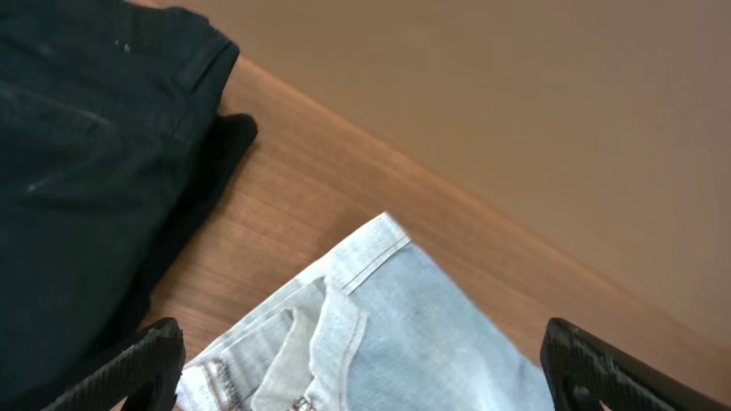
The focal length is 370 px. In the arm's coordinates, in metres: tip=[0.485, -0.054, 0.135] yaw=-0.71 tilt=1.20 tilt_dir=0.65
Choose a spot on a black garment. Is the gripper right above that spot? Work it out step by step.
Black garment: pixel (79, 138)
Going straight down, the gripper lands: below the picture
Error right in the picture ≈ -0.119 m
Error up in the picture ≈ 0.115 m
Picture right, in the arm's axes = (cos(yaw), sin(yaw)) = (cos(-0.71), sin(-0.71)) = (0.758, -0.652)
Picture up, in the arm's axes = (-sin(yaw), cos(yaw)) = (0.652, 0.758)
Move = error right × picture right + error up × picture up = -0.119 × (0.758, -0.652) + 0.115 × (0.652, 0.758) = (-0.015, 0.165) m
Goal = tip + move = (0.485, -0.054) + (-0.015, 0.165) = (0.470, 0.111) m
Distance to move = √((-0.015)² + 0.165²) = 0.166 m
Lined up (within 0.02 m)? 0.166 ≥ 0.02, so no
